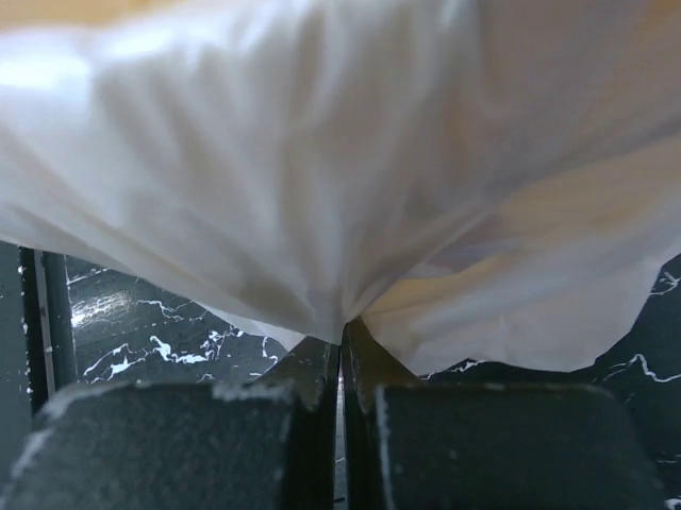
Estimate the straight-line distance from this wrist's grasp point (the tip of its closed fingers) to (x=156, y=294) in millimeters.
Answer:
211

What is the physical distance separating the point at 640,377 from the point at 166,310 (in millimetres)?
303

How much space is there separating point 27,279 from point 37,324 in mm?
40

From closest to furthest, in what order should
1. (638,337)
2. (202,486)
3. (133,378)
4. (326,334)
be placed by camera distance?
(202,486), (326,334), (638,337), (133,378)

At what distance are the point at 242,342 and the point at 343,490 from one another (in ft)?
0.644

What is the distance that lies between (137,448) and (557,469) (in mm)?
31

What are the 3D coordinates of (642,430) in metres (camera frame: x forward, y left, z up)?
(0.220, -0.159, -0.091)

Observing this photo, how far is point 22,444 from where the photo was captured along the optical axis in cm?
31.3

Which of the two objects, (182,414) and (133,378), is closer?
(182,414)

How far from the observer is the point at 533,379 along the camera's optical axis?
23.6 centimetres

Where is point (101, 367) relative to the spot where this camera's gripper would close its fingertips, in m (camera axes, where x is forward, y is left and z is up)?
(0.160, 0.181, -0.061)

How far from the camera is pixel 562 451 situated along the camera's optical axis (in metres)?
0.031

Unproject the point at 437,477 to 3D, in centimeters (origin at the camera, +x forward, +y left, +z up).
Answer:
(3.0, -0.7, -1.6)

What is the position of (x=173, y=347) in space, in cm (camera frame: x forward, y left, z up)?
(29.7, 12.2, -6.3)

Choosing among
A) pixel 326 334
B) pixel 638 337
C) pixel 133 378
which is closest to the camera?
pixel 326 334

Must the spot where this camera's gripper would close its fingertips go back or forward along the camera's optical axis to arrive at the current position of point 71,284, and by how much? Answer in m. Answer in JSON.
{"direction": "forward", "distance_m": 0.182}

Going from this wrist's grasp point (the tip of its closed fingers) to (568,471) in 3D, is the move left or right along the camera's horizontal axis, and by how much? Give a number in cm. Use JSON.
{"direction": "right", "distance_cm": 1.8}

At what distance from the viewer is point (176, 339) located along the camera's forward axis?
29.8 centimetres

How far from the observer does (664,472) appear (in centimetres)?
21.4

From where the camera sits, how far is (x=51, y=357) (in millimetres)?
326

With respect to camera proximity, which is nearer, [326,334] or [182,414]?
[182,414]

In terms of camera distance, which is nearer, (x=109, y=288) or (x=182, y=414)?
(x=182, y=414)

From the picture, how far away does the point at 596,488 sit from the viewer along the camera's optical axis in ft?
0.096

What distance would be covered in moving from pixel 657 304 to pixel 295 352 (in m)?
0.226

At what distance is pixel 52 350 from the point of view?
12.86 inches

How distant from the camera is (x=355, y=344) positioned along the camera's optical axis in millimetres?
102
